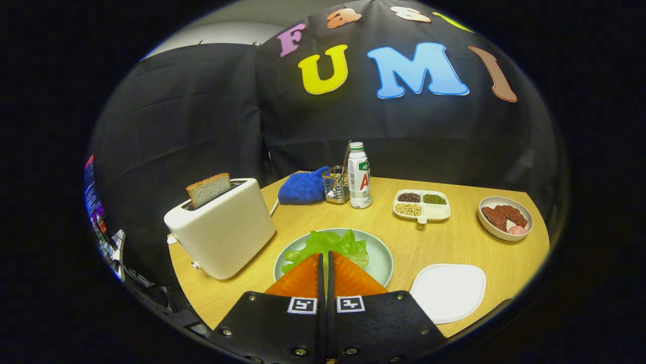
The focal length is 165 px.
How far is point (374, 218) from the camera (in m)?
0.421
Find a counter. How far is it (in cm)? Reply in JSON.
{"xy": [454, 242], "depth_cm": 25.7}
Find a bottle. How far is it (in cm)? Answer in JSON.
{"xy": [359, 175], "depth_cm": 43.7}
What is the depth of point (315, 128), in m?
0.782
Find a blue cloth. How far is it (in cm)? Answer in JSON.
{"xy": [303, 188], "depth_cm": 53.8}
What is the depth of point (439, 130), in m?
0.447
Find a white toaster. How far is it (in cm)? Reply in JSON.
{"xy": [220, 234], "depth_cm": 23.5}
